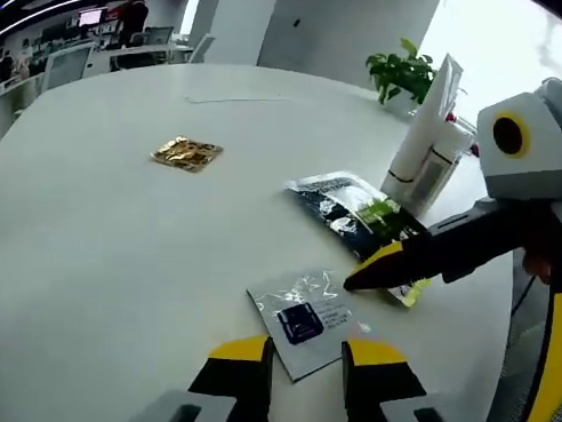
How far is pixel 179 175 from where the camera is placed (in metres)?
0.219

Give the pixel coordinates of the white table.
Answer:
(98, 255)

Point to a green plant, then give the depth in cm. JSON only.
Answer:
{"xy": [401, 69], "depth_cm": 79.0}

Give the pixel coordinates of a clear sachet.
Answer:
(304, 319)

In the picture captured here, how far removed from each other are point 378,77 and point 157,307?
3.709ft

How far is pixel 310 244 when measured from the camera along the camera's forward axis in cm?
18.7

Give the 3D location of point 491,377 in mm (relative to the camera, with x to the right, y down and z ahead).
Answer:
(172, 137, 104)

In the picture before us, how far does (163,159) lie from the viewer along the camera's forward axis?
0.232 metres

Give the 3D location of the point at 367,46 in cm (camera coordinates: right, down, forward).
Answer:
(90.5, -191.5, 217.2)

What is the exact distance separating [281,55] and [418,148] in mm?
3530

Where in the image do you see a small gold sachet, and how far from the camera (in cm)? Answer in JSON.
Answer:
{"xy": [186, 154], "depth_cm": 24.8}

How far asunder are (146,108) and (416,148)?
416 mm

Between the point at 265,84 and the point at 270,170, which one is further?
the point at 265,84

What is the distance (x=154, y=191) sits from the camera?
0.636ft

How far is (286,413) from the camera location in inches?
3.50

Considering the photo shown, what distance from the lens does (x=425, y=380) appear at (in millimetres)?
109

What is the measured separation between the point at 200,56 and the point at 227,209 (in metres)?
1.975

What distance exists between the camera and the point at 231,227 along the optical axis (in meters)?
0.182

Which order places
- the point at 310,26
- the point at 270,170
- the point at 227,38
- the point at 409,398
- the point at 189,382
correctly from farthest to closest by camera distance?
the point at 310,26 → the point at 227,38 → the point at 270,170 → the point at 189,382 → the point at 409,398

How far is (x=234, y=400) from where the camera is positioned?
0.196 ft

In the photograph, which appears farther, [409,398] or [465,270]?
[465,270]
